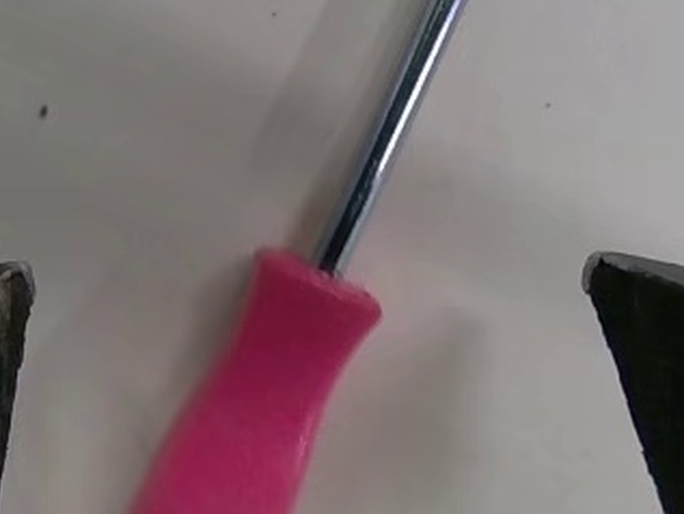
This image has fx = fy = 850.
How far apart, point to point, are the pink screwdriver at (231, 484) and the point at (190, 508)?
0.7cm
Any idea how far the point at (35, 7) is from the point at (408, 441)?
8.0cm
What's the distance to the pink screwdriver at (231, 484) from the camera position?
12.3cm
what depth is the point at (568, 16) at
12.1cm
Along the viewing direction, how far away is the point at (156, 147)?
11.5cm
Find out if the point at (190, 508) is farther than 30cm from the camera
No
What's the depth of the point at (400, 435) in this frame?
12.5cm
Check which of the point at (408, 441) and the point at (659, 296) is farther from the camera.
The point at (408, 441)
